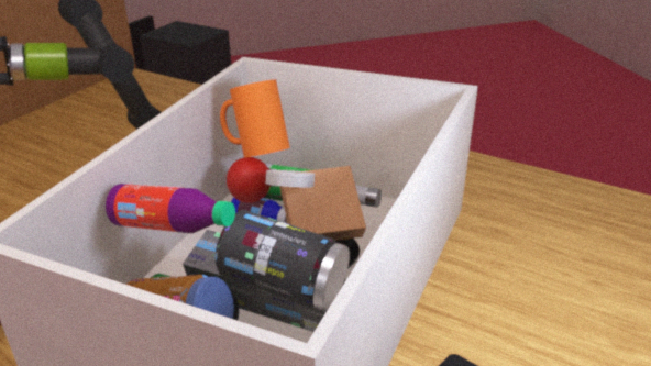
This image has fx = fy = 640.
> Answer this for the image: the jar seen at (282, 259) closer to the camera than point (116, 267)?
Yes.
> Give me the range from the camera to the box seen at (327, 204). [centimetres] Digits only.
96.3
> Is the bottle seen at (166, 208) or point (241, 197) the nearer one?
bottle seen at (166, 208)
